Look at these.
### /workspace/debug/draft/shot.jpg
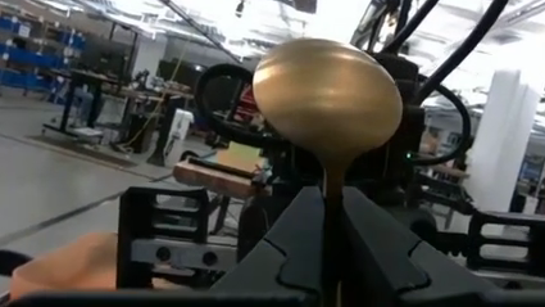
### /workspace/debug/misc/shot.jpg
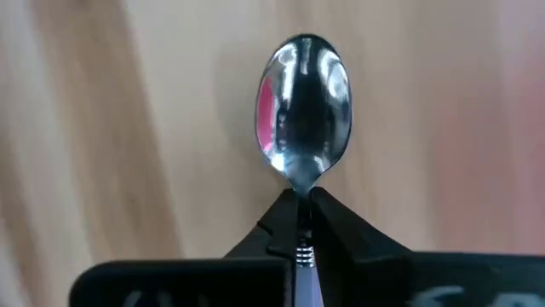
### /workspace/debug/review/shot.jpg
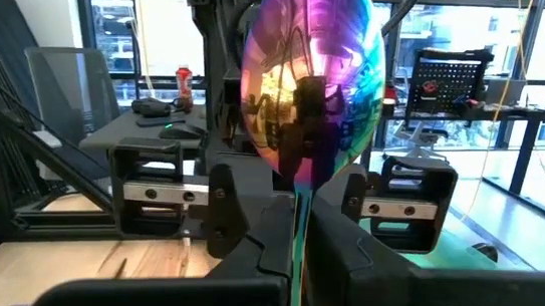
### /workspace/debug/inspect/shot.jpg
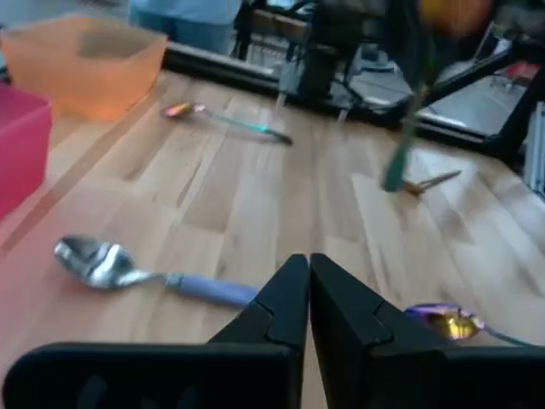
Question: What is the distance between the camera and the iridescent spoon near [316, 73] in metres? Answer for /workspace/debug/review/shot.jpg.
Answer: Approx. 0.09 m

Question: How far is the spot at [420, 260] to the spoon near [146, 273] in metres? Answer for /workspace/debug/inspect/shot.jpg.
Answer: Approx. 0.24 m

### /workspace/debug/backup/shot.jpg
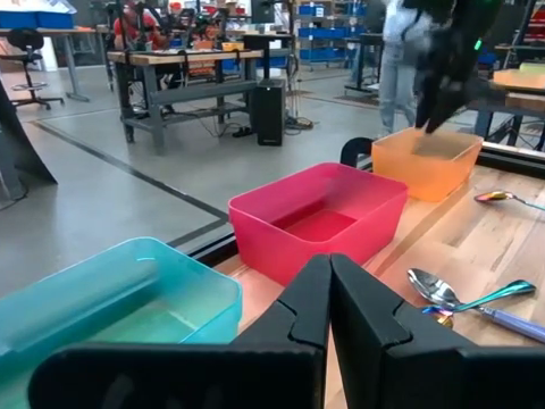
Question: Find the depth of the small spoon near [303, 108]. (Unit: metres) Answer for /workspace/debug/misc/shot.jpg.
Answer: Approx. 0.10 m

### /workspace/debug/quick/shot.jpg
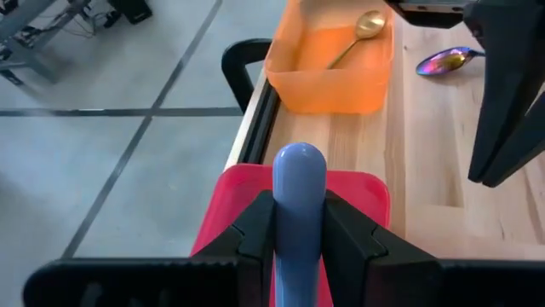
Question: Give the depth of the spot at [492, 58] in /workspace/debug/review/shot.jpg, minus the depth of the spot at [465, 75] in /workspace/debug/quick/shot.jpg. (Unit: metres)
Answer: 1.76 m

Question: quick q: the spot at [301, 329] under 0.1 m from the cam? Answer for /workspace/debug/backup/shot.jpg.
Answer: Yes

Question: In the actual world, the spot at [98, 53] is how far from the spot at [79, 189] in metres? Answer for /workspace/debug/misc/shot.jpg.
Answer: Approx. 0.06 m

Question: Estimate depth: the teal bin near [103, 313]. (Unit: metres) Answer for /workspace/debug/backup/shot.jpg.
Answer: Approx. 0.31 m

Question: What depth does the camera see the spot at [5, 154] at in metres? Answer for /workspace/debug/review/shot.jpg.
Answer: Approx. 0.51 m

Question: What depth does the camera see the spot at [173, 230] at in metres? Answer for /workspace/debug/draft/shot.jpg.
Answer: Approx. 0.19 m

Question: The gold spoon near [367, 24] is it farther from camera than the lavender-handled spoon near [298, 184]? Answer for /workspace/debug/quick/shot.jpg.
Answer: Yes

